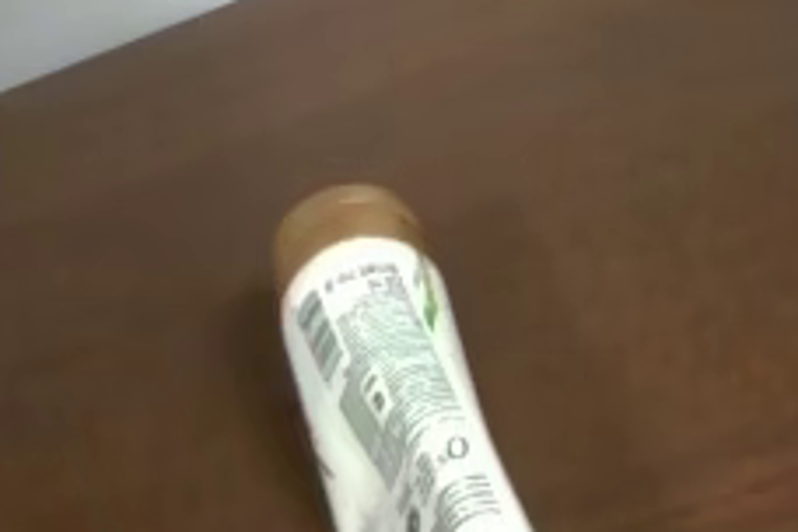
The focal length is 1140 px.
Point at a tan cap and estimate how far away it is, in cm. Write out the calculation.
Location: (341, 215)
Edges: (274, 246), (409, 210)
Size in the image = √((409 - 274)² + (246 - 210)²) = 140 px
Actual size ≈ 4.3 cm
Distance = focal length · actual size / size in the image = 1140 · 4.3 / 140 = 35.0 cm
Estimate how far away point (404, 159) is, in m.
0.443
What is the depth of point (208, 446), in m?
0.356
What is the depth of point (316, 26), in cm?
57.0
